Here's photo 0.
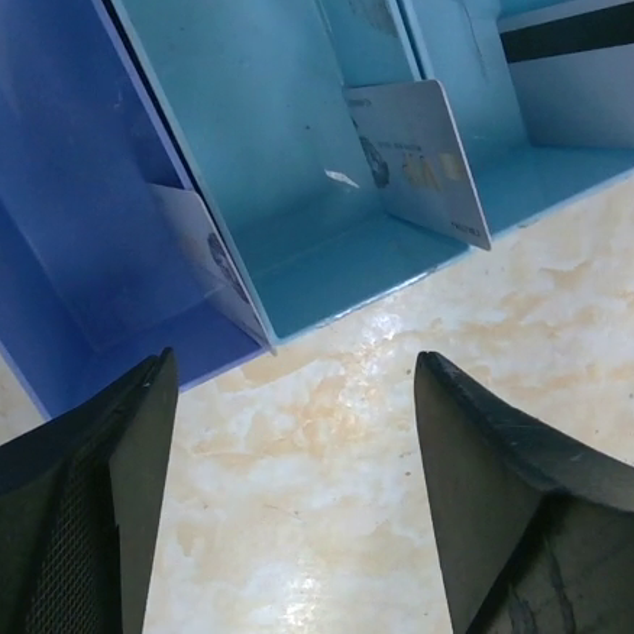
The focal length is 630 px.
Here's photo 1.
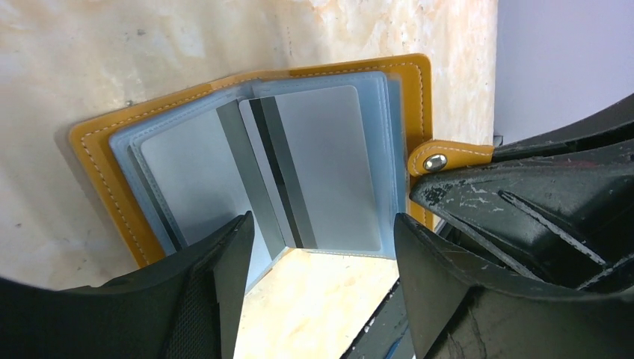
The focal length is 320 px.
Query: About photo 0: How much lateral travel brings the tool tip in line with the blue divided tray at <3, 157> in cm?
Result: Relative to the jaws, the side-to-side position of the blue divided tray at <3, 157> is 10.8 cm to the left.
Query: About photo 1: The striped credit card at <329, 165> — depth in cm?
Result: The photo places the striped credit card at <329, 165> at a depth of 14.3 cm.
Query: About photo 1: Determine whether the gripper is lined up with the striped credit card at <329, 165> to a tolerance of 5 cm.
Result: Yep.
